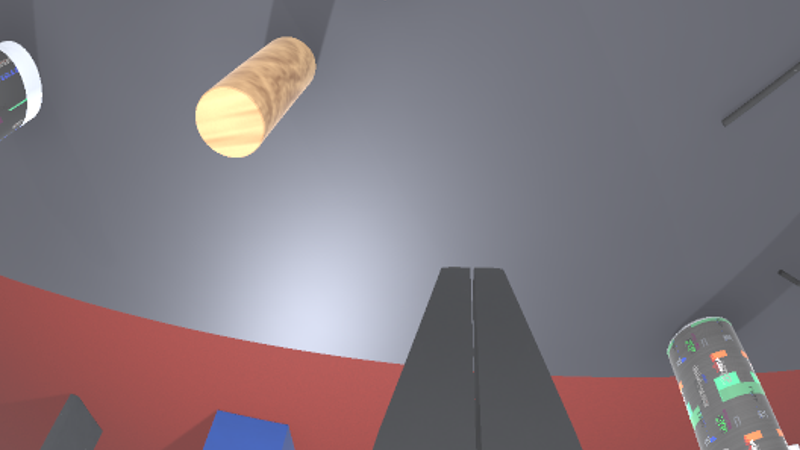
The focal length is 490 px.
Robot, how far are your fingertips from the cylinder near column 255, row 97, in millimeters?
98 mm.
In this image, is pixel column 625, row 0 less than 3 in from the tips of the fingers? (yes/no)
No.
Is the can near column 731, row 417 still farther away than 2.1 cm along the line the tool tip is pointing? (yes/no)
Yes.
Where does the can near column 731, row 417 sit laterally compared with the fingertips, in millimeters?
Right: 163 mm.
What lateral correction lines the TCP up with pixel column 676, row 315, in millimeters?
Right: 151 mm.
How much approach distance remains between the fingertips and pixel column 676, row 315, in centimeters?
12.0 cm.
